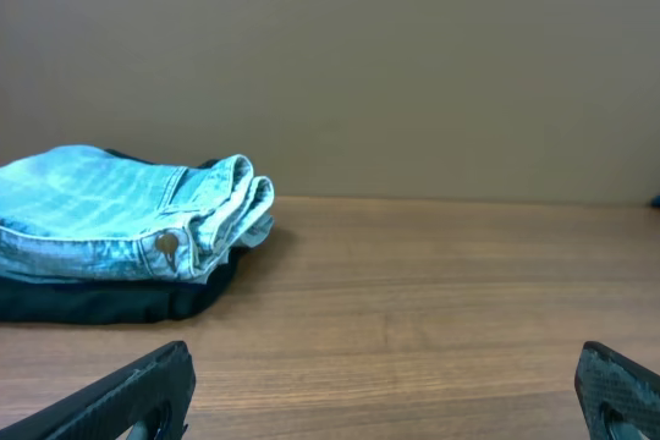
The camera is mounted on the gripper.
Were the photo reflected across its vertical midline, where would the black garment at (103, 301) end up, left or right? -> Right
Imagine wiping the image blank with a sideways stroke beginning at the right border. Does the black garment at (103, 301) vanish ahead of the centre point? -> No
